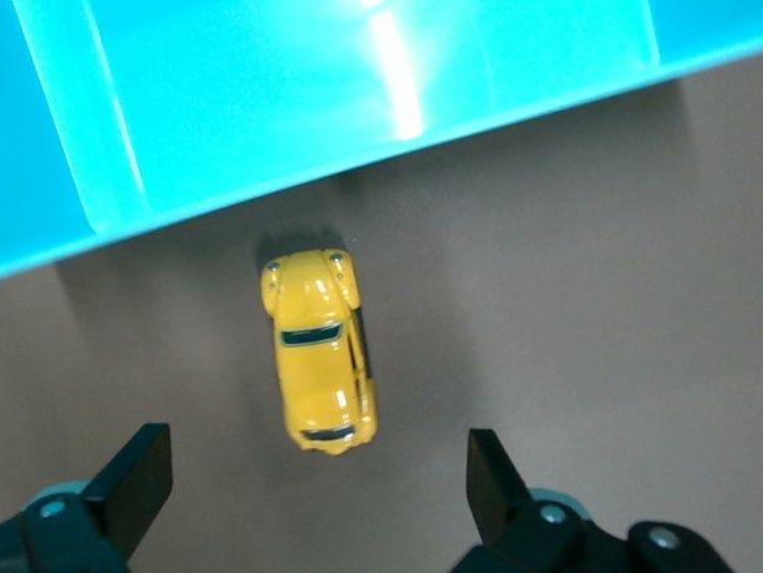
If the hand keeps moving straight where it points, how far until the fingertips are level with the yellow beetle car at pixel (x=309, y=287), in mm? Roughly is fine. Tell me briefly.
87 millimetres more.
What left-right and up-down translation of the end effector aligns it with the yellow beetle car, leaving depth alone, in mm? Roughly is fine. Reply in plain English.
Needs 11 millimetres to the left and 44 millimetres up to point at the yellow beetle car.
